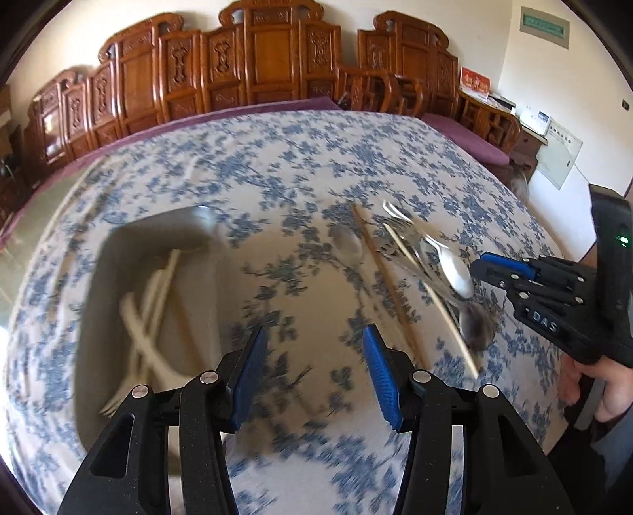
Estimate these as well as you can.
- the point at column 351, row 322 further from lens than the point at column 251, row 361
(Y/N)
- Y
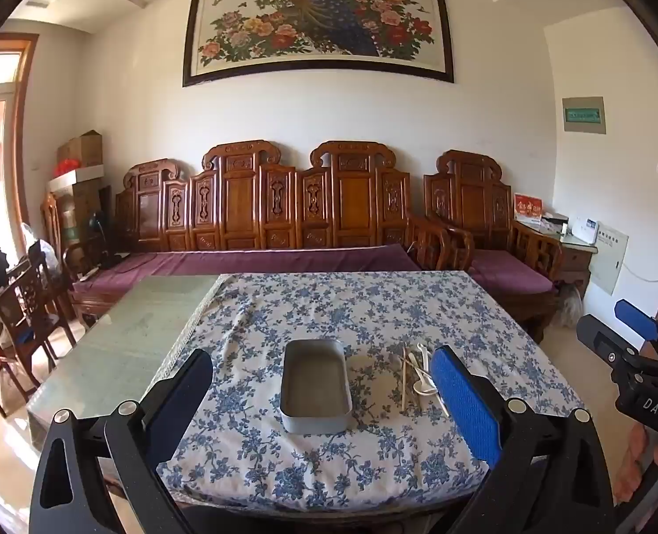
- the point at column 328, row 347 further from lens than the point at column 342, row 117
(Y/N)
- N
